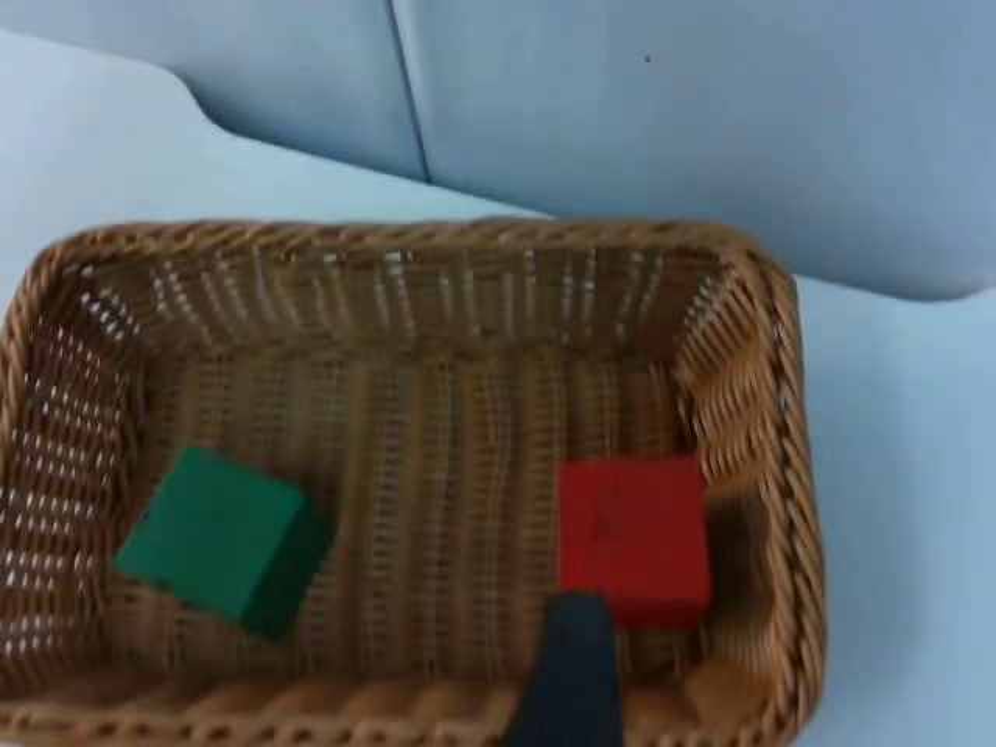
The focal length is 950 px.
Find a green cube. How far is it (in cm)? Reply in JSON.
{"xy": [234, 540], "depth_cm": 32.5}
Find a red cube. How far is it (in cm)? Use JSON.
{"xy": [631, 509], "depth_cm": 31.8}
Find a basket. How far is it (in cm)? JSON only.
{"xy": [410, 372], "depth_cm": 40.0}
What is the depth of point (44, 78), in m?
0.487
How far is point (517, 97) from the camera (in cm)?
41.4
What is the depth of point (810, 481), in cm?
31.5
